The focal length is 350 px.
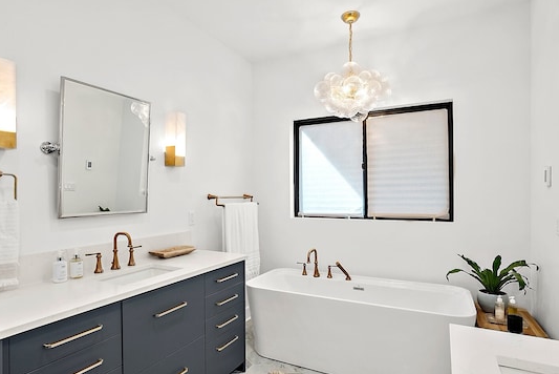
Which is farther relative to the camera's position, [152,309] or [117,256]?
[117,256]

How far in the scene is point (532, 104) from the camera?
2.78 m

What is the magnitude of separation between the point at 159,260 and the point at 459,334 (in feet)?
6.07

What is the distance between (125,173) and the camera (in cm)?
228

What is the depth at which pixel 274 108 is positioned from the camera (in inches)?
149

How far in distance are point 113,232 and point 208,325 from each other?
0.85m

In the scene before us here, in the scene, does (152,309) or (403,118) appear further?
(403,118)

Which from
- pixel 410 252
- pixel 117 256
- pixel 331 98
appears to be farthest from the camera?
pixel 410 252

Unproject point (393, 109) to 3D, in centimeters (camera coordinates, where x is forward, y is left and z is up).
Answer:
(331, -104, 71)

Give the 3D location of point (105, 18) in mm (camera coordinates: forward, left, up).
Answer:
(2207, 1112, 1073)

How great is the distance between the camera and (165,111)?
8.81ft

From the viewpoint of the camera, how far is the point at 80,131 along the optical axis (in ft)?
6.49

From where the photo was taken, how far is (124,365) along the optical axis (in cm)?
159

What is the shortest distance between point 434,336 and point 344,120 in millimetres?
2085

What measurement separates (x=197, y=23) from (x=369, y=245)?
2483 millimetres

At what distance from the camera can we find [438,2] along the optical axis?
278 cm

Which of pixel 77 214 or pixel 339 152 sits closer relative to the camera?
pixel 77 214

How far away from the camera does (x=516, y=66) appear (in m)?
2.86

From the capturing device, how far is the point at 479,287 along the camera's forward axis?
293 cm

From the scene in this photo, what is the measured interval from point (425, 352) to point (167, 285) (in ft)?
5.54

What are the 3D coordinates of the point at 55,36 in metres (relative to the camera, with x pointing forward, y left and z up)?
(1.90, 1.25, 0.84)

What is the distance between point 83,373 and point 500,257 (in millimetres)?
2856

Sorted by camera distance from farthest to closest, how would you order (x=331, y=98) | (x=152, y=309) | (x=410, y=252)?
(x=410, y=252) → (x=331, y=98) → (x=152, y=309)
